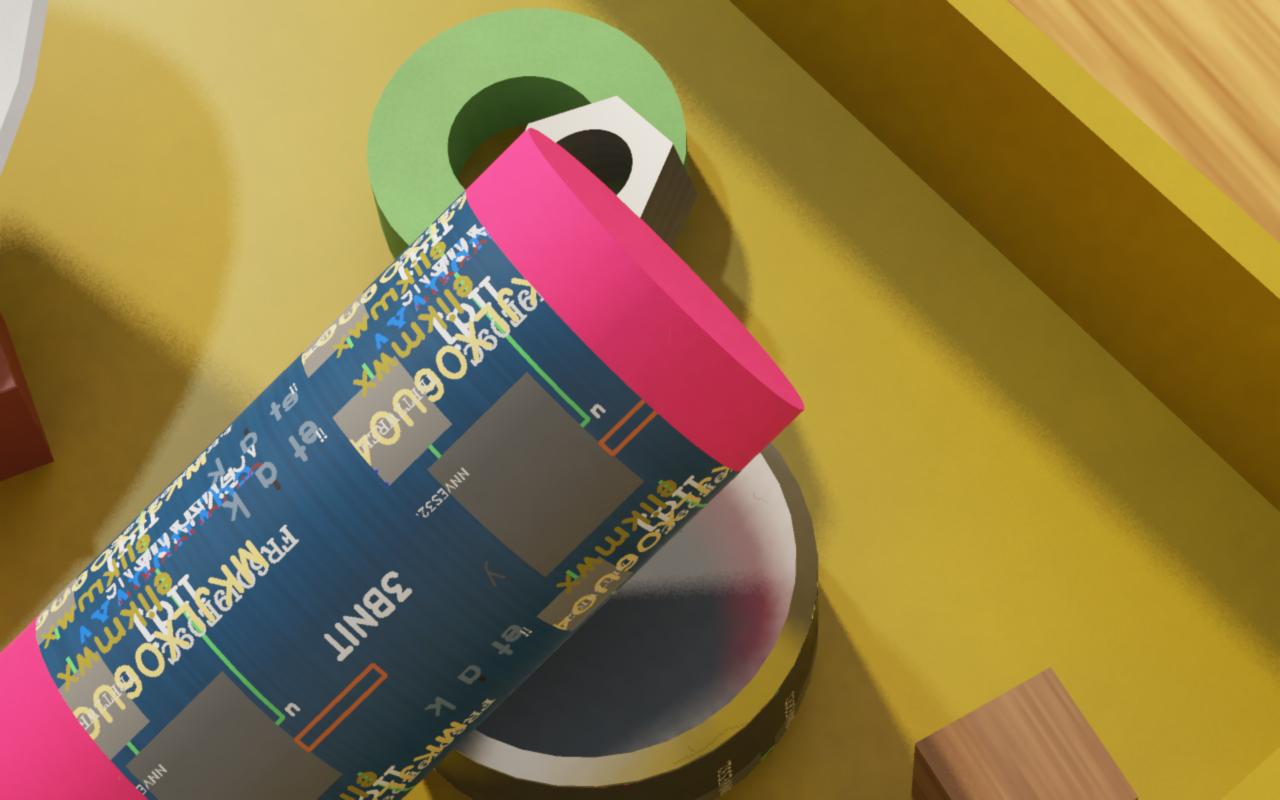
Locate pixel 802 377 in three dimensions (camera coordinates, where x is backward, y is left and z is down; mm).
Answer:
(-660, -33, -5)

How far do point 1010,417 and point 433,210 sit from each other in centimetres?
12.2

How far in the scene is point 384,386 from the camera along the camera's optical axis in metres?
0.538

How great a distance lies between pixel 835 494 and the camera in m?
0.648

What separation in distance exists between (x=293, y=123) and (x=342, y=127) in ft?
0.034

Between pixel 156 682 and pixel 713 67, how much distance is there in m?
0.213

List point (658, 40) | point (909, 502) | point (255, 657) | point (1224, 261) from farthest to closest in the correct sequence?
point (658, 40), point (909, 502), point (1224, 261), point (255, 657)

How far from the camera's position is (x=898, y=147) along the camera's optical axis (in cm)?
67.7

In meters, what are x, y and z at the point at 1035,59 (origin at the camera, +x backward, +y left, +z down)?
(-0.606, -0.073, -0.063)

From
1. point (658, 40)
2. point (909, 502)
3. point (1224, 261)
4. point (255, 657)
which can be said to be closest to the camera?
point (255, 657)

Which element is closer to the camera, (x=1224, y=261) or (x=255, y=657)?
(x=255, y=657)

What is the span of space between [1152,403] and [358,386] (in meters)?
0.186

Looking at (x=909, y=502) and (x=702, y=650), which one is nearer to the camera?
(x=702, y=650)

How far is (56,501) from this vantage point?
656mm

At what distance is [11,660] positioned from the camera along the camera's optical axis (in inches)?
22.11

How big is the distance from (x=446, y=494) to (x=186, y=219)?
171 millimetres

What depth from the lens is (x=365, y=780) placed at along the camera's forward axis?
0.551m

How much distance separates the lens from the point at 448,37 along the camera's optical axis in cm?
67.7

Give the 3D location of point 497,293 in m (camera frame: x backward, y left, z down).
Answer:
(-0.534, 0.023, -0.017)

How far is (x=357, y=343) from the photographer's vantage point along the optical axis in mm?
545

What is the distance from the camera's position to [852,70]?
0.671 meters

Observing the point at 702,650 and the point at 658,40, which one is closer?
the point at 702,650

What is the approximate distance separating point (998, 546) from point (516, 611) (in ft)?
0.438
